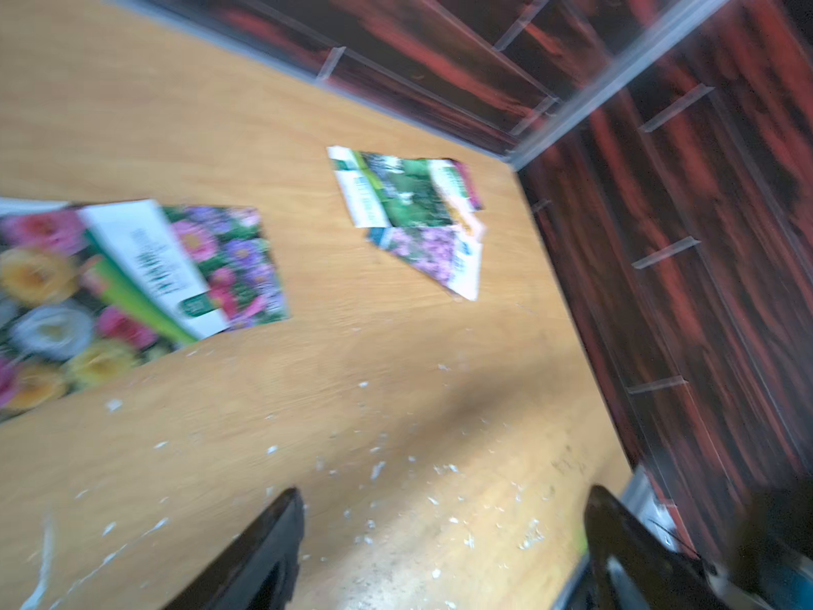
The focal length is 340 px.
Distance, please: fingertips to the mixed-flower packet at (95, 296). 11.6 inches
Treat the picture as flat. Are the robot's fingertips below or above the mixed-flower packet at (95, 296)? below
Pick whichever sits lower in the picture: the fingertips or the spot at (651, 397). the fingertips
